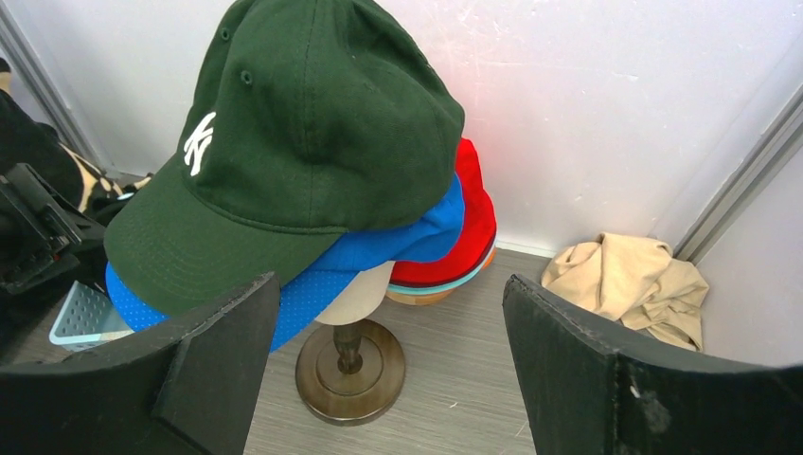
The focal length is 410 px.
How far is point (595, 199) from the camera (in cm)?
66.9
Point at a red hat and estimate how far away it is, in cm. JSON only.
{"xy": [436, 274], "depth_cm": 54.9}
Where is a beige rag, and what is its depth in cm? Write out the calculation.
Pixel: (617, 275)
Opposite edges: (562, 251), (700, 306)
Span in pixels = √((700 - 562)² + (306 - 251)²) = 149 px
Actual span ≈ 22.4 cm
Depth = focal length × actual span / span in pixels = 410 × 22.4 / 149 = 61.6 cm
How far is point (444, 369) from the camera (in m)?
0.591
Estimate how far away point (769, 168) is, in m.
0.538
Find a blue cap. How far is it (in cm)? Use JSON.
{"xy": [419, 242], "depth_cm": 28.2}
